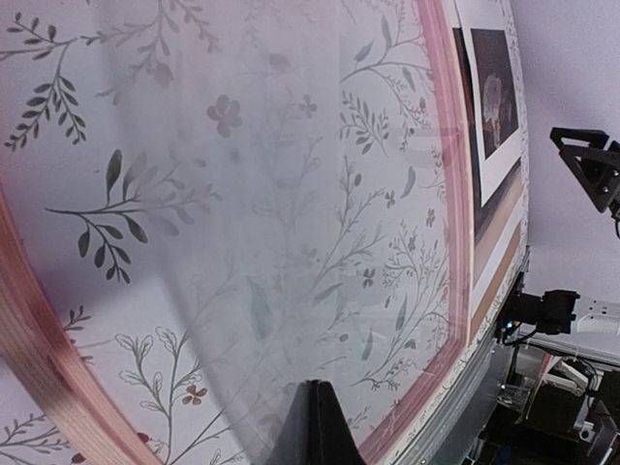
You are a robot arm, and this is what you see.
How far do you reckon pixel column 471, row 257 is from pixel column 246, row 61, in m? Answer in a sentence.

The vector from pixel column 471, row 257 to pixel column 246, row 61 has a length of 0.287 meters.

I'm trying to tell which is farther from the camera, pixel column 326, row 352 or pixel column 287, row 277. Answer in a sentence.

When pixel column 326, row 352 and pixel column 287, row 277 are compared by camera distance, the farther is pixel column 326, row 352.

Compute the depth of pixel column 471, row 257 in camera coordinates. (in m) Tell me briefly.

Pixel column 471, row 257 sits 0.313 meters from the camera.

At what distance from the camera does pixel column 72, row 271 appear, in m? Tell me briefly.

The depth of pixel column 72, row 271 is 0.093 meters.

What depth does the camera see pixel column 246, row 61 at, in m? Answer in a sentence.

The range from the camera to pixel column 246, row 61 is 0.130 meters.

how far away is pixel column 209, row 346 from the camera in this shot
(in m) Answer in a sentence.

Pixel column 209, row 346 has a depth from the camera of 0.136 meters.

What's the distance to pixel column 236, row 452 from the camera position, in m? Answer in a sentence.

The picture puts pixel column 236, row 452 at a depth of 0.152 meters.

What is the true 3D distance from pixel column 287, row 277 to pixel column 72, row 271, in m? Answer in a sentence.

The 3D distance between pixel column 287, row 277 and pixel column 72, row 271 comes to 0.099 meters.

